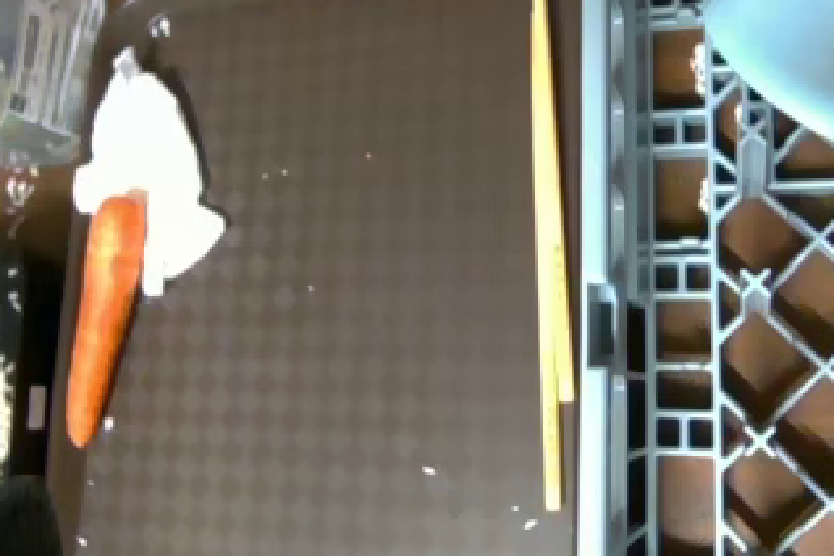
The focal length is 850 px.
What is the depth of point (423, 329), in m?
0.419
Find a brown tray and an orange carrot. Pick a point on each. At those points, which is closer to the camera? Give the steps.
Brown tray: at (318, 552), depth ≈ 41.5 cm
Orange carrot: at (121, 218), depth ≈ 45.8 cm
Compare the depths: 41.5 < 45.8
Closer to the camera: brown tray
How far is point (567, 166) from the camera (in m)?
0.408
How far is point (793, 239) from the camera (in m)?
0.371
